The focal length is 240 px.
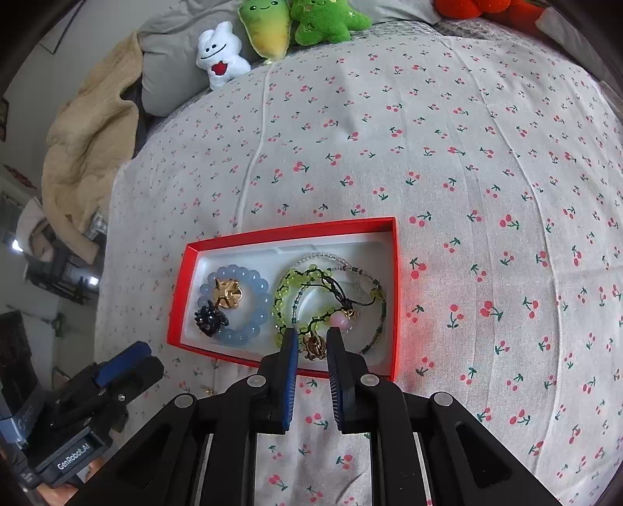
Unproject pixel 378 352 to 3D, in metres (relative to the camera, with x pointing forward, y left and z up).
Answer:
(0.126, -0.036, -0.044)

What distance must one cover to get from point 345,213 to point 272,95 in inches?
9.43

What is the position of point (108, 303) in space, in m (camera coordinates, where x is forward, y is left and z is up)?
(0.355, 0.415, -0.061)

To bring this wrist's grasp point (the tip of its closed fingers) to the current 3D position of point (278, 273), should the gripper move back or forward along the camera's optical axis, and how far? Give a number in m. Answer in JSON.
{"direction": "forward", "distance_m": 0.043}

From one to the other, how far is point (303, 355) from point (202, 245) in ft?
0.421

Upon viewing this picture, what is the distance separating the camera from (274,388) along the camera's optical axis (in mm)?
78

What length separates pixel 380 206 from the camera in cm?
19.0

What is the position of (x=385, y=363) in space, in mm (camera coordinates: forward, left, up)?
(119, -39, -48)

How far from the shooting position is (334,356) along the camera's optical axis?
9.7 cm

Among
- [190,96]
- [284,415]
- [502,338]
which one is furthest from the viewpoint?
[190,96]

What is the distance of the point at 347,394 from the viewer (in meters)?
0.075

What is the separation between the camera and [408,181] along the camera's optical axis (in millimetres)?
183

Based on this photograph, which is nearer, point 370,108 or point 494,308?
point 494,308

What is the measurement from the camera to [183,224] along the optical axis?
292 mm

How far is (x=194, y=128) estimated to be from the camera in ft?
1.111

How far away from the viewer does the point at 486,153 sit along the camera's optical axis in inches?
6.50

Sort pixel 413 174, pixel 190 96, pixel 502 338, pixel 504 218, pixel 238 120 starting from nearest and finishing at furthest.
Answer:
1. pixel 502 338
2. pixel 504 218
3. pixel 413 174
4. pixel 238 120
5. pixel 190 96

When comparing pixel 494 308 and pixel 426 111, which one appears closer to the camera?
pixel 494 308

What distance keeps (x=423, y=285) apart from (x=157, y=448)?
17.9 centimetres

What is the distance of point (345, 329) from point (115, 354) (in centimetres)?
41.5

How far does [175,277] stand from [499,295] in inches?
12.99

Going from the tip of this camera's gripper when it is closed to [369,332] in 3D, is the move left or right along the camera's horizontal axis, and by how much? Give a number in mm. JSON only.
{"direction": "right", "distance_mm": 32}

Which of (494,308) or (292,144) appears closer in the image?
(494,308)

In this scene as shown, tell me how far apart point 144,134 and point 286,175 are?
0.750 metres

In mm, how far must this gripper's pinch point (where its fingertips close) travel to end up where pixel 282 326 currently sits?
31

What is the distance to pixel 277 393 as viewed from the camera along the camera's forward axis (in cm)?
7.5

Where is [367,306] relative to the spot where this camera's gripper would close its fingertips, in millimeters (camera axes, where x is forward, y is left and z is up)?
(10, -31, 17)
